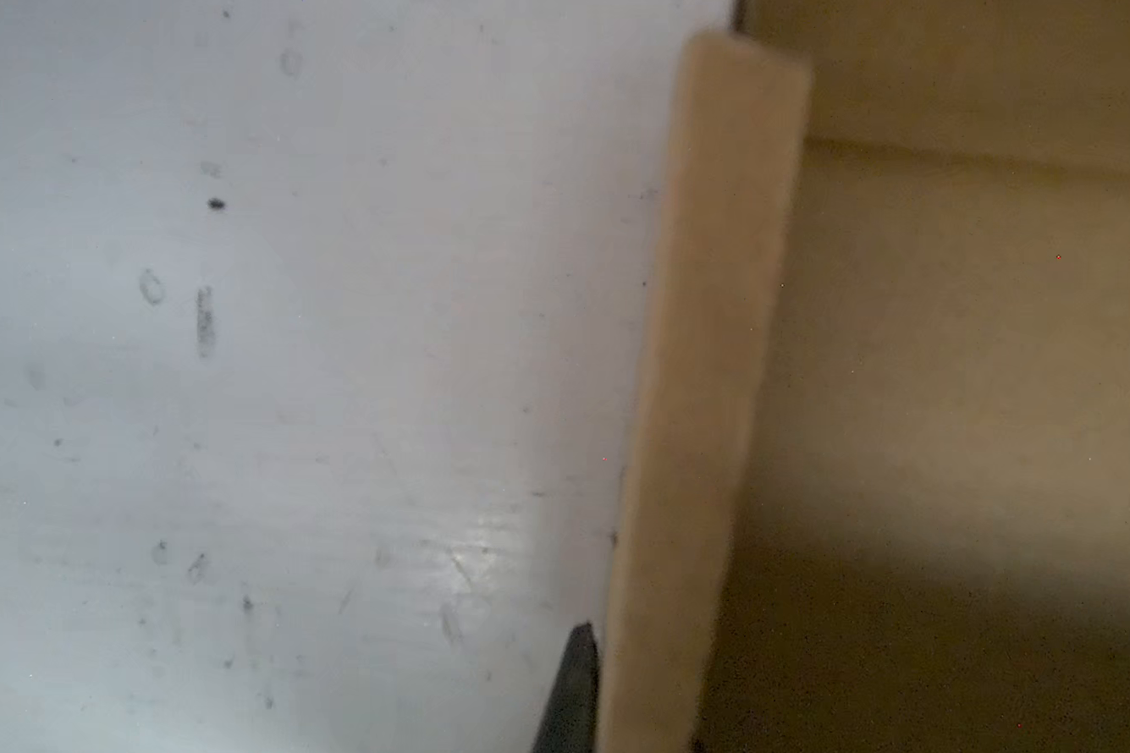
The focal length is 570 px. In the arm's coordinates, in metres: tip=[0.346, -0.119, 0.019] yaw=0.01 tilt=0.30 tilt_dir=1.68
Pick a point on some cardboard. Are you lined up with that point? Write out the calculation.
Cardboard: at (1062, 511)
Going straight down, the gripper lands at: (612, 608)
Gap right in the image ~ 0.072 m
Gap up in the image ~ 0.023 m
Image right, in the arm's axes = (cos(yaw), sin(yaw)) = (cos(0.01), sin(0.01)) = (1.000, 0.010)
Image up, in the arm's axes = (-sin(yaw), cos(yaw)) = (-0.010, 1.000)
Move = gap right * image right + gap up * image up = 0.072 * (1.000, 0.010) + 0.023 * (-0.010, 1.000) = (0.072, 0.024) m
Goal = tip + move = (0.346, -0.119) + (0.072, 0.024) = (0.418, -0.095) m
Length of the move = sqrt(0.072**2 + 0.024**2) = 0.076 m
Lined up (within 0.02 m)? 0.076 >= 0.02, so no
